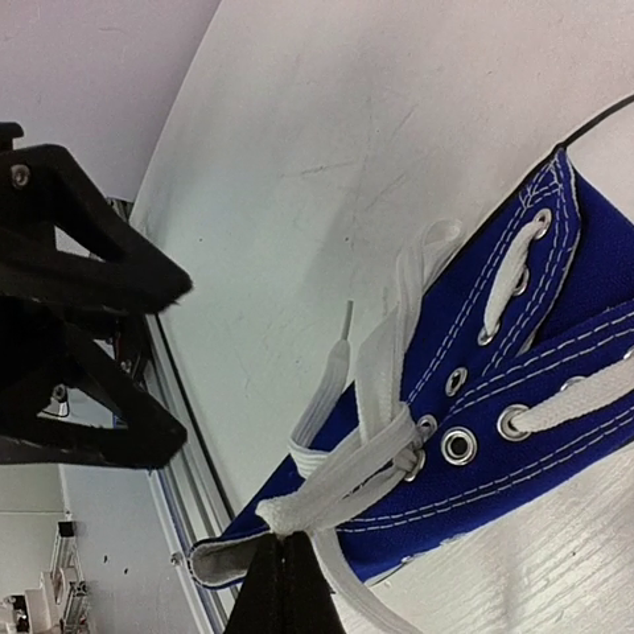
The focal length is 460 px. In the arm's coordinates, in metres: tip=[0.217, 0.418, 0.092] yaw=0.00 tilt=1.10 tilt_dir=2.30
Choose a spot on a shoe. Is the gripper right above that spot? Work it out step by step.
Shoe: pixel (588, 329)
Where the gripper would land: (400, 522)
Error right in the picture: about 0.055 m
Error up in the picture: about 0.045 m
Picture right, in the arm's axes = (cos(yaw), sin(yaw)) = (cos(0.00), sin(0.00)) = (1.000, 0.000)
Picture up, in the arm's axes = (-sin(yaw), cos(yaw)) = (0.000, 1.000)
Move = error right * picture right + error up * picture up = 0.055 * (1.000, 0.000) + 0.045 * (0.000, 1.000) = (0.055, 0.045) m
Goal = tip + move = (0.217, 0.418) + (0.055, 0.045) = (0.272, 0.463) m
Distance to move = sqrt(0.055^2 + 0.045^2) = 0.071 m
Lined up (within 0.02 m)? 0.071 >= 0.02, so no
